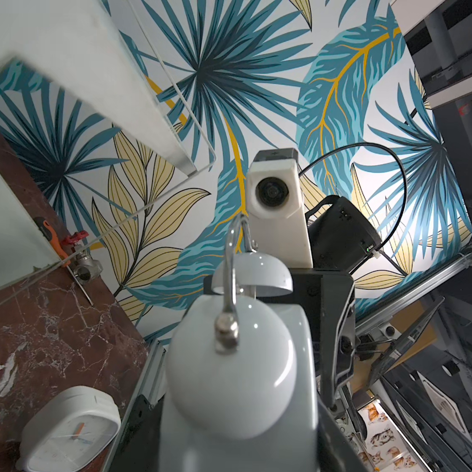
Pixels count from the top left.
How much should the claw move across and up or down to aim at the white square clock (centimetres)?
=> Depth aside, aligning with the white square clock needs a move of 19.3 centimeters left and 23.6 centimeters down.
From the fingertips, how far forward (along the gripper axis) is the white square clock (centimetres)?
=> Only counting the approach direction, the white square clock is forward of the fingertip plane by 14.8 centimeters.
